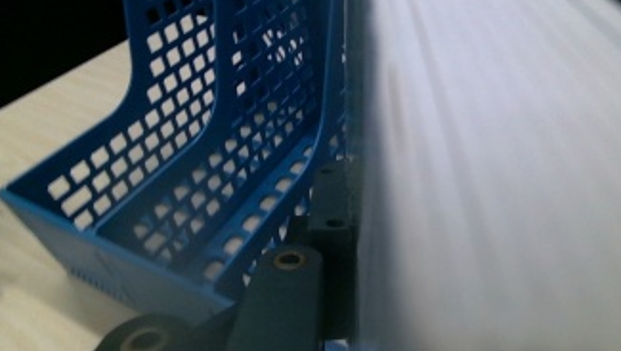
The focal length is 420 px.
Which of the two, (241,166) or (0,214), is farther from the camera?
(0,214)

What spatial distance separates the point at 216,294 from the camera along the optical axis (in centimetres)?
20.3

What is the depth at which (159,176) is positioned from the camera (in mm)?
267

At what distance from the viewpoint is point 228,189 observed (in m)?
0.360

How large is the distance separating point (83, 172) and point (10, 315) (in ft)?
0.480

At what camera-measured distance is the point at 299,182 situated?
9.83 inches

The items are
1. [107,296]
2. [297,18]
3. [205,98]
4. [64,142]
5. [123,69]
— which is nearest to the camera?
[107,296]

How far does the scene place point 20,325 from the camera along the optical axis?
11.90 inches

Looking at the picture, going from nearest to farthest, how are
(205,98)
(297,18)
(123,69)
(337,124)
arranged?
1. (337,124)
2. (297,18)
3. (205,98)
4. (123,69)

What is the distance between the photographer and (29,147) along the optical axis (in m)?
0.453

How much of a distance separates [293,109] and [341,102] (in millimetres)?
129

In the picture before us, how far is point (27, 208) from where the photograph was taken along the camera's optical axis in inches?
10.02

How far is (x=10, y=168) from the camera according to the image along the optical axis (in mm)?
432

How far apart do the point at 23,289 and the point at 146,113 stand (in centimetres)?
15.8

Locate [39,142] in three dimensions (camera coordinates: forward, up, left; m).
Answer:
(0.459, 0.036, 0.286)

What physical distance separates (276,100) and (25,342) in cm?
24.6

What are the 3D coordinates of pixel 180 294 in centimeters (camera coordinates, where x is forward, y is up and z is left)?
(21.8, -6.1, 6.6)

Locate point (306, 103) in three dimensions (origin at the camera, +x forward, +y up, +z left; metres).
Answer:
(0.402, 0.069, 0.003)

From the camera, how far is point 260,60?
0.319 metres

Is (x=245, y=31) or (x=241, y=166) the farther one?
(x=241, y=166)

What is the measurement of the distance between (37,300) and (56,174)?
0.096 metres

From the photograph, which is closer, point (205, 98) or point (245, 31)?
point (245, 31)

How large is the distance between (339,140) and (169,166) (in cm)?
11.1
